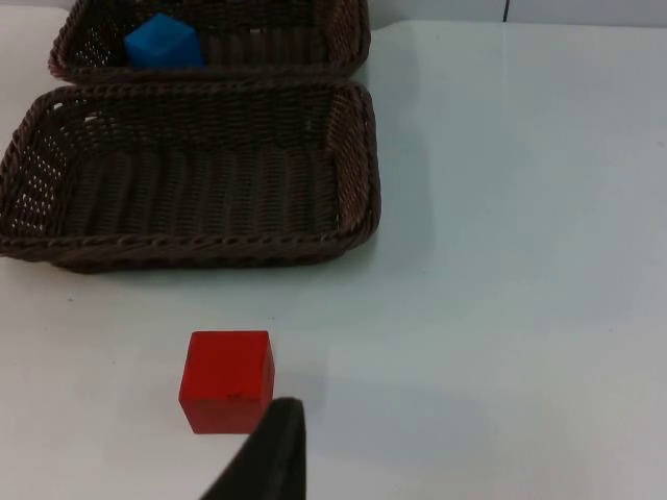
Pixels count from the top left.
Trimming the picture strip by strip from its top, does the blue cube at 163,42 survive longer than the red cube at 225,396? no
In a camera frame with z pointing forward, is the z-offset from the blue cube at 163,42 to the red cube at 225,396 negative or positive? negative
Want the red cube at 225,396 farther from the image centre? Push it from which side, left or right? right
